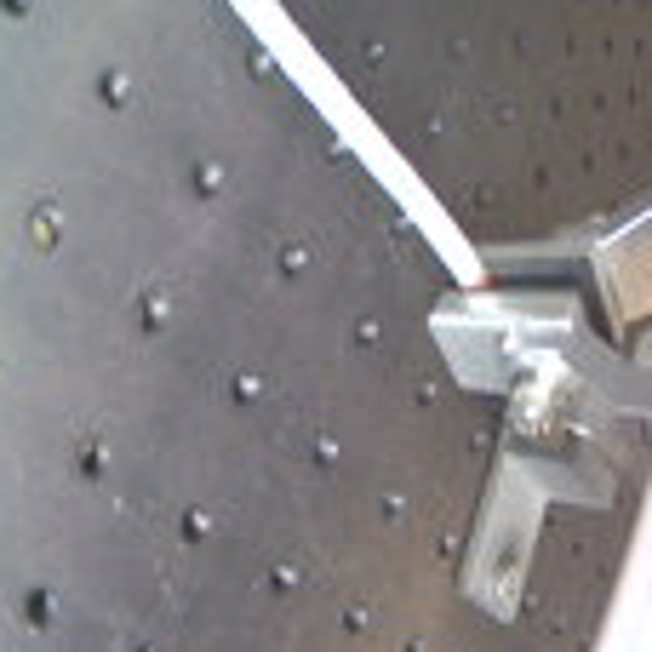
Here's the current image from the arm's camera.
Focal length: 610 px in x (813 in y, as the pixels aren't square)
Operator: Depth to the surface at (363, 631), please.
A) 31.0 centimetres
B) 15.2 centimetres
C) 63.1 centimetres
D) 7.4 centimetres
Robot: B) 15.2 centimetres
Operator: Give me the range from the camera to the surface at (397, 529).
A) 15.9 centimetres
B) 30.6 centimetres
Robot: A) 15.9 centimetres
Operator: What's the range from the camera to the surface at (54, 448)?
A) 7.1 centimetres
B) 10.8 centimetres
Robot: B) 10.8 centimetres
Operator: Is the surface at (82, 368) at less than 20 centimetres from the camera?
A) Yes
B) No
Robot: A) Yes
